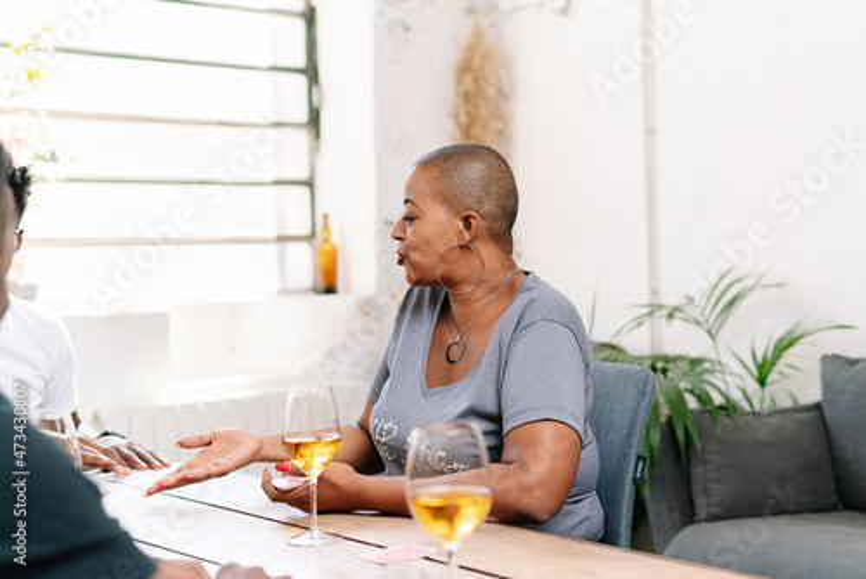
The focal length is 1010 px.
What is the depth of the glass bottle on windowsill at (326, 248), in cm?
409.8
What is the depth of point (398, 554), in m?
1.27
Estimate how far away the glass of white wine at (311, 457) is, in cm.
138.5
